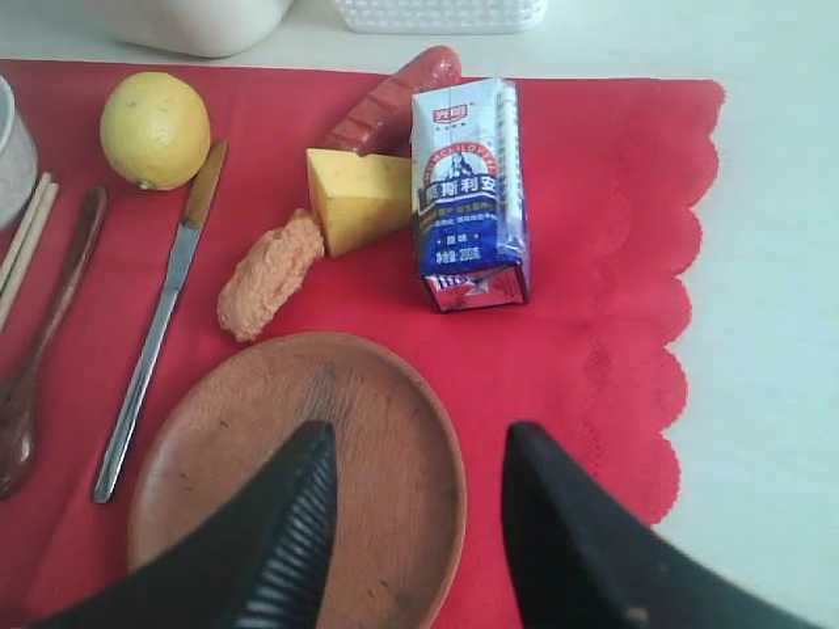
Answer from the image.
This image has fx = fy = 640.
Input: right shift needed to reach the orange crumbed morsel?
Output: No
Input: Report the horizontal and vertical correction that brings the gripper in line with the red cloth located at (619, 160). Give it in mm. Roughly is fine. Tell me briefly.
Output: Approximately 100 millimeters to the right and 22 millimeters up.
Input: Before approaching the cheese wedge, how far must I move horizontally and vertically to be lined up in mm? Roughly is fine. Reply in plain English.
Output: 27 millimeters to the left and 8 millimeters up in the end effector's frame.
